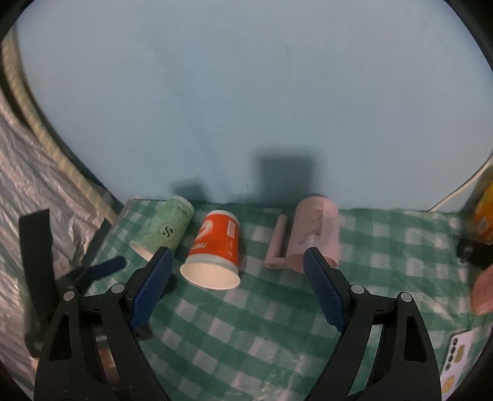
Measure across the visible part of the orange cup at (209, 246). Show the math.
Real size: about 12.6 cm
Endpoints: (209, 212), (210, 289)
Size in pixels = sqrt((210 - 209)^2 + (289 - 212)^2) = 77 px
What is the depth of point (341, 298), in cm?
6.5
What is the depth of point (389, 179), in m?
0.22
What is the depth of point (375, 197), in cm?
26.3
